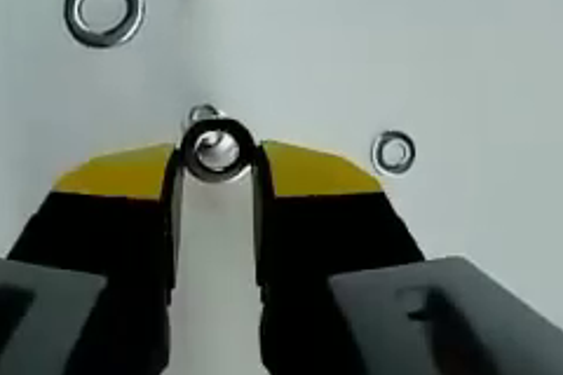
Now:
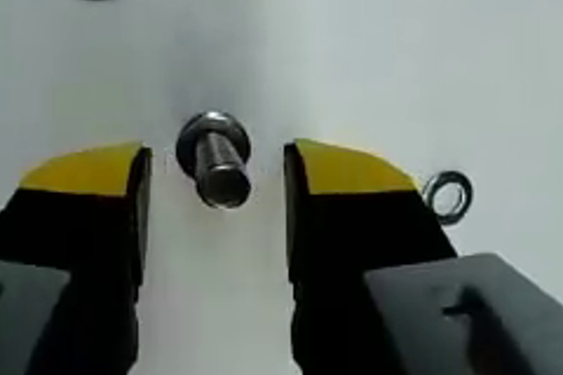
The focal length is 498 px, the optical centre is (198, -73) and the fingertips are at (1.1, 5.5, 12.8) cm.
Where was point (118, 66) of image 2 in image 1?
[129, 92]
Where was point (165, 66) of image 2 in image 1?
[161, 88]
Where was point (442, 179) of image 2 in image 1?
[386, 137]
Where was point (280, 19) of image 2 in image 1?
[238, 42]
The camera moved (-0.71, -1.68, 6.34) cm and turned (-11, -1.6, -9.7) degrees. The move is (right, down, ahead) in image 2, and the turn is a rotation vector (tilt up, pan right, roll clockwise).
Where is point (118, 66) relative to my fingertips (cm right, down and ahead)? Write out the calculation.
Same point in image 1: (129, 92)
Lens distortion: small
Corrected for the turn = (129, 92) rotated by (11, 1.6, 9.7) degrees = (128, -21)
Disparity in y = -21 − 66 = -87 px
Pixels from centre = -21 − (-73) = 52 px
Depth = (focal length × move down − pixels from centre × move ahead) / disparity = (498 × (-1.68) − 52 × 6.34) / (-87) = (-836.64 − 329.68) / (-87) = -1166.32 / (-87) = 13.4 cm
Right of the camera ≈ -2.2 cm
Down from the camera ≈ 3.9 cm
Offset = (right, down, depth) − fingertips = (-2.2, 3.9, 13.4) − (1.1, 5.5, 12.8) = (-3.3, -1.6, 0.6) cm
Between the fingers? maybe
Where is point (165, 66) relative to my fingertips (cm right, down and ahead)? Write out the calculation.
Same point in image 1: (161, 88)
Lens distortion: small
Corrected for the turn = (161, 88) rotated by (11, 1.6, 9.7) degrees = (159, -19)
Disparity in y = -19 − 66 = -85 px
Pixels from centre = -19 − (-73) = 54 px
Depth = (focal length × move down − pixels from centre × move ahead) / disparity = (498 × (-1.68) − 54 × 6.34) / (-85) = (-836.64 − 342.36) / (-85) = -1179 / (-85) = 13.9 cm
Right of the camera = (x − centre x) × depth / focal length = (165 − 198) × 13.9 / 498 = -0.9 cm
Down from the camera = (y − centre y) × depth / focal length = (66 − (-73)) × 13.9 / 498 = 3.9 cm
Offset = (right, down, depth) − fingertips = (-0.9, 3.9, 13.9) − (1.1, 5.5, 12.8) = (-2.0, -1.6, 1.1) cm
Between the fingers? maybe
